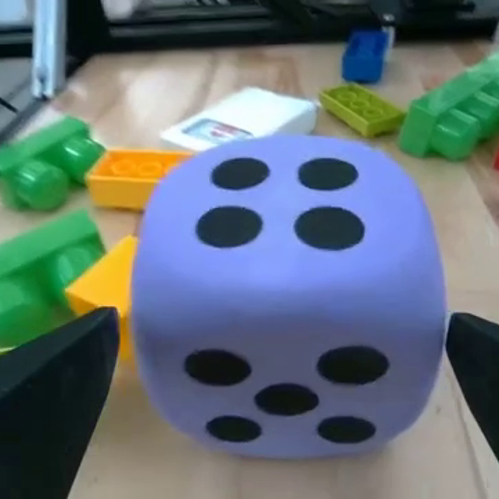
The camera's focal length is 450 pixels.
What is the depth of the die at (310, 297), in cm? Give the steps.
Real span ≈ 6.9 cm
Opposite edges: (132, 297), (444, 297)
Span in pixels = 444 − 132 = 312 px
Depth = focal length × real span ÷ span in pixels = 450 × 6.9 ÷ 312 = 10.0 cm
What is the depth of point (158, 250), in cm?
10.0
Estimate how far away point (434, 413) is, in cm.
15.7
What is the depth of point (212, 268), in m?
0.094
